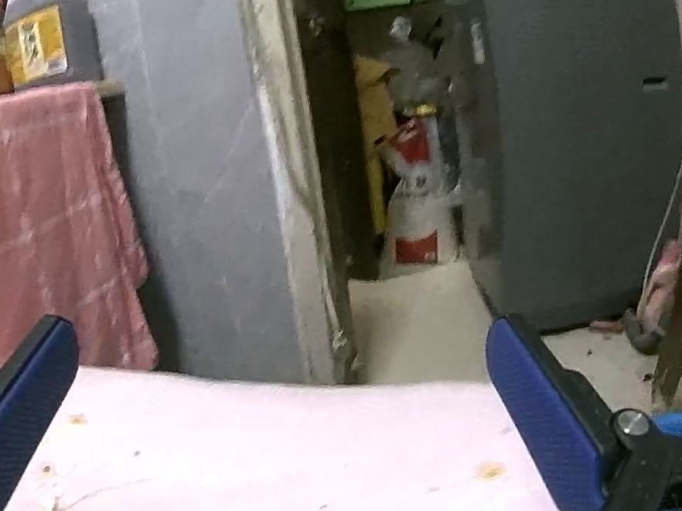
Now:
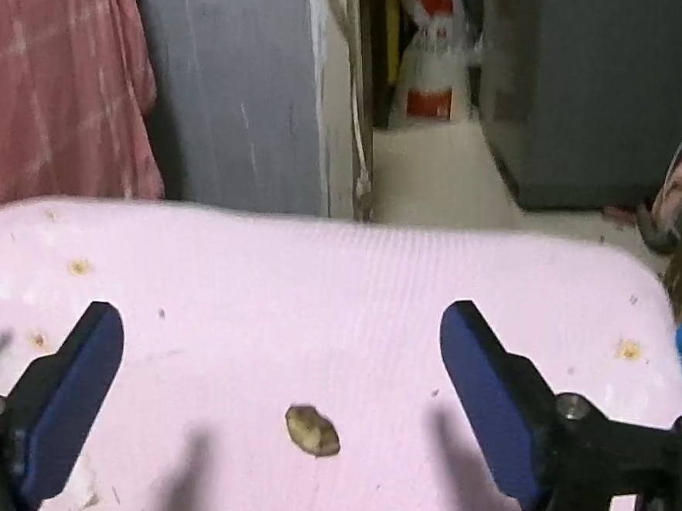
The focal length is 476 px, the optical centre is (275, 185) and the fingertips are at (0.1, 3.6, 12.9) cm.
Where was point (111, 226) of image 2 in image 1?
[102, 386]
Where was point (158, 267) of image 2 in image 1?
[135, 418]
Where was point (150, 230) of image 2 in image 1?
[131, 393]
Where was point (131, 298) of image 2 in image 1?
[114, 441]
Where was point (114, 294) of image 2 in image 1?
[101, 438]
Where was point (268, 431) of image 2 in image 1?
out of view
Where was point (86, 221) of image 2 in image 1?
[84, 382]
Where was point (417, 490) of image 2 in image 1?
out of view
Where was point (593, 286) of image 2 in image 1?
[472, 423]
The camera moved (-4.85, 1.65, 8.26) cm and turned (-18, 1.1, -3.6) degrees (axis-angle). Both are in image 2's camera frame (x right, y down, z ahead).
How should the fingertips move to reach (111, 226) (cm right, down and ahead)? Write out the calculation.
In image 1: (102, 386)
Lens distortion: too large to triangulate
Depth ~ 27.7 cm
Right of the camera ~ -9.9 cm
Down from the camera ~ 2.5 cm
From the fingertips = (right, down, depth) - fingertips = (-9.9, 2.5, 27.7) - (0.1, 3.6, 12.9) = (-10.0, -1.1, 14.8) cm
Would the fingertips close on that exact spot? no
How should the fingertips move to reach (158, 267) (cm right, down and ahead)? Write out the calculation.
In image 1: (135, 418)
Lens distortion: too large to triangulate
Depth ~ 24.7 cm
Right of the camera ~ -6.3 cm
Down from the camera ~ 4.4 cm
From the fingertips = (right, down, depth) - fingertips = (-6.3, 4.4, 24.7) - (0.1, 3.6, 12.9) = (-6.4, 0.8, 11.8) cm
Would the fingertips close on that exact spot? no
